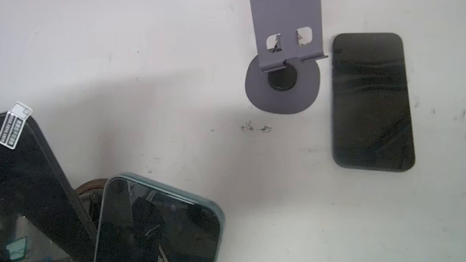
With the black phone @ (373,102) as the goal, is the required motion of the empty purple phone stand @ (284,9) to the left or to the right in the image?
Answer:
right
From what you can see on screen, is the empty purple phone stand @ (284,9) up or down from the black phone @ (373,102)?
Answer:
up
